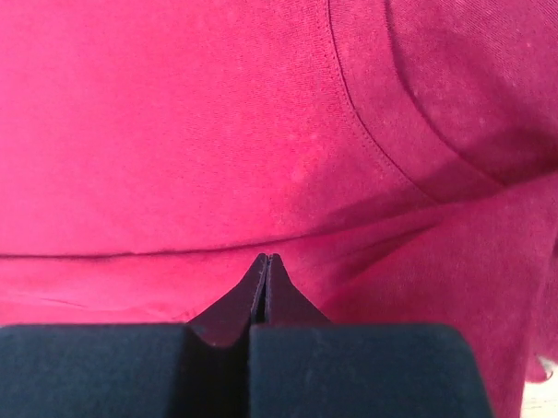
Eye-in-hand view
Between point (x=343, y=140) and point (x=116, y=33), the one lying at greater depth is point (x=116, y=33).
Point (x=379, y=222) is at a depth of 15.1 centimetres.
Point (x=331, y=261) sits 16.6 centimetres from the camera.
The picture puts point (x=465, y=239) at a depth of 10.8 centimetres.
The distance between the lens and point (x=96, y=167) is 22.4 centimetres.
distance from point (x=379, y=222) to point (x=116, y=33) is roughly 15.7 centimetres
